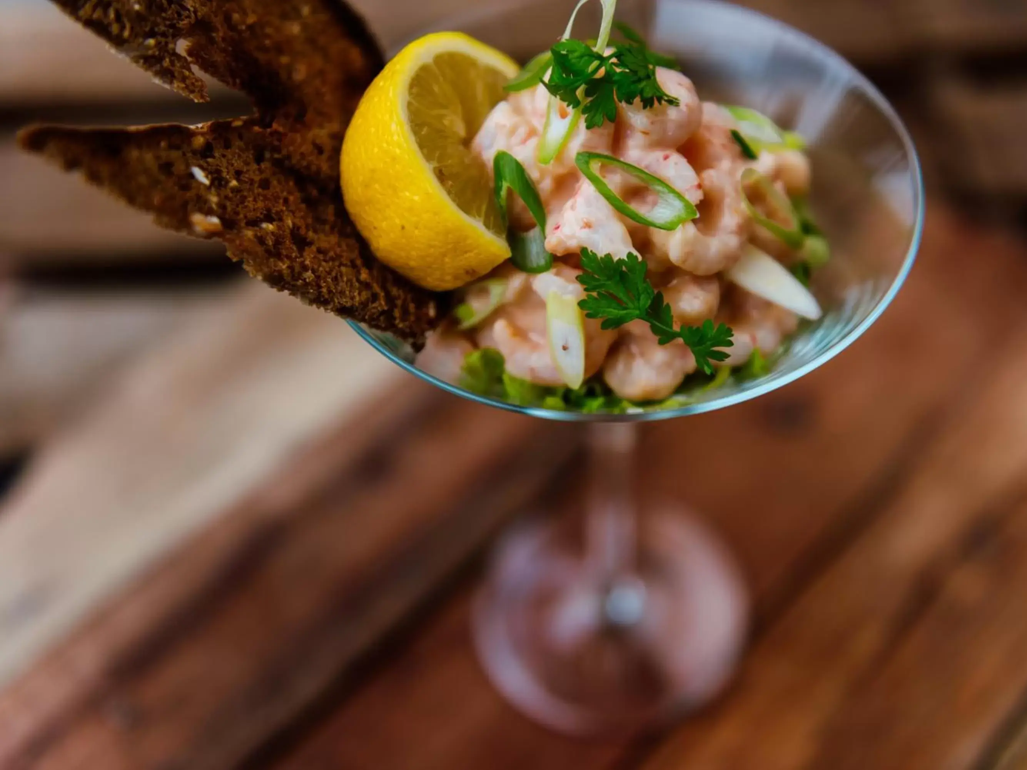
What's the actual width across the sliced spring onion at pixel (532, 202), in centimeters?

It measures about 0.8 centimeters.

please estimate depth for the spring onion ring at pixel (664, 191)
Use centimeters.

Around 26.3 centimeters.

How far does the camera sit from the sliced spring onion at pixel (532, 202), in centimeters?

About 26.8 centimeters from the camera.

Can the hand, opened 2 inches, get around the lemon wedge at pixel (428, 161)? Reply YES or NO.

YES

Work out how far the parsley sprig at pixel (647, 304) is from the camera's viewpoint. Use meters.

The depth is 0.256 meters.

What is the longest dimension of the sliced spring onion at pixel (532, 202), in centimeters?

I'd guess 2.3 centimeters.

